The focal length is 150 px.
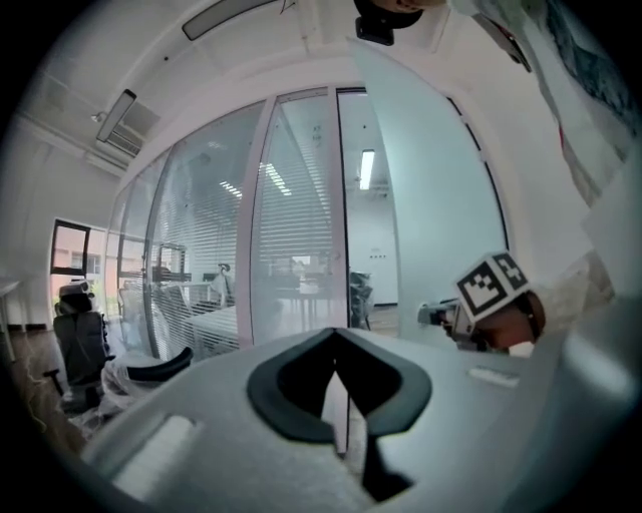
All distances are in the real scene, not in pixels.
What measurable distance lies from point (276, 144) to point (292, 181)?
27.5 centimetres

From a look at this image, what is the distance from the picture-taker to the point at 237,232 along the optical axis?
0.64m

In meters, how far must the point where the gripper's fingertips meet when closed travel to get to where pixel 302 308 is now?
0.51

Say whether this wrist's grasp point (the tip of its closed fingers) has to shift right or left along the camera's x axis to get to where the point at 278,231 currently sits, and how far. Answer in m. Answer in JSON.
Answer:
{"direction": "left", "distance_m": 0.208}

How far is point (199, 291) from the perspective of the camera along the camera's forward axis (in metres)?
0.67

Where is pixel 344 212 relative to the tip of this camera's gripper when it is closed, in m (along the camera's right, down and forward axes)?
(0.069, -0.220, 0.487)

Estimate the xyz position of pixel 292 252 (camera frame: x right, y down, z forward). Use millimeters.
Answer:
(-134, -4, 606)

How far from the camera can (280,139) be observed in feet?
2.22

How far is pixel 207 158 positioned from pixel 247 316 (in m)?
1.01

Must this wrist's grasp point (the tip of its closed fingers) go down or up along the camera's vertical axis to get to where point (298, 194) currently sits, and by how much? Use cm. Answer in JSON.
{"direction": "up", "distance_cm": 31.2}

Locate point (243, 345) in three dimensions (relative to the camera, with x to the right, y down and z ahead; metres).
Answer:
(-0.373, 0.415, 0.577)

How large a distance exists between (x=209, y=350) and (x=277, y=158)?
1.09m

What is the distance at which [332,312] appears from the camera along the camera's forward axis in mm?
562

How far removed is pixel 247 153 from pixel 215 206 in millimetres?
341

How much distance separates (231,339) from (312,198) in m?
0.77

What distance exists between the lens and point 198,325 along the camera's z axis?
2.143 feet

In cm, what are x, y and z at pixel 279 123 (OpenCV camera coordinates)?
(-26.6, -75.4, 69.3)

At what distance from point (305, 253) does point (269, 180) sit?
399 mm

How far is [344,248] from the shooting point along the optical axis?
0.57m

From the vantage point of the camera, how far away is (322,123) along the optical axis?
65.6 cm

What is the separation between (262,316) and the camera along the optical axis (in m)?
0.59

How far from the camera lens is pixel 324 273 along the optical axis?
58.0cm
